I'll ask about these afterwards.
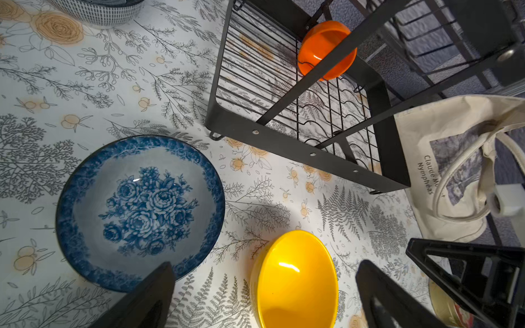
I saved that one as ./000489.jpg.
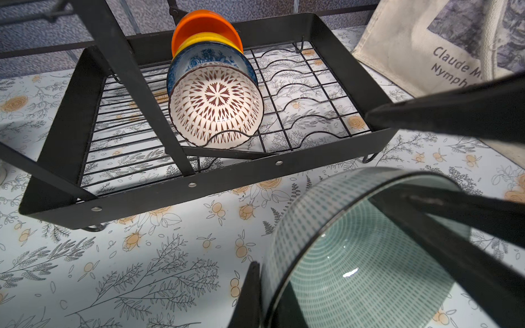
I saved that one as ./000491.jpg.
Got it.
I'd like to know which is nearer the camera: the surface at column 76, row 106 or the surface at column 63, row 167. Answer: The surface at column 63, row 167
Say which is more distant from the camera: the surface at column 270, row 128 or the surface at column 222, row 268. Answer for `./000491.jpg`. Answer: The surface at column 270, row 128
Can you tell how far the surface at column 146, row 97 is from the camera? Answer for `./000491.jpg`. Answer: 116 mm
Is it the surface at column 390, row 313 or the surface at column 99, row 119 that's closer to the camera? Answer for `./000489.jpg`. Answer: The surface at column 390, row 313
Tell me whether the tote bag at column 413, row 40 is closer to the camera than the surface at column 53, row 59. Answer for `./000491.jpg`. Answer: Yes
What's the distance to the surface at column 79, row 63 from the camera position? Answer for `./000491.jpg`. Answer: 282 mm
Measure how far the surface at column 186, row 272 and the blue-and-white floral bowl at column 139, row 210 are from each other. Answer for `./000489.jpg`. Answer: 80 mm
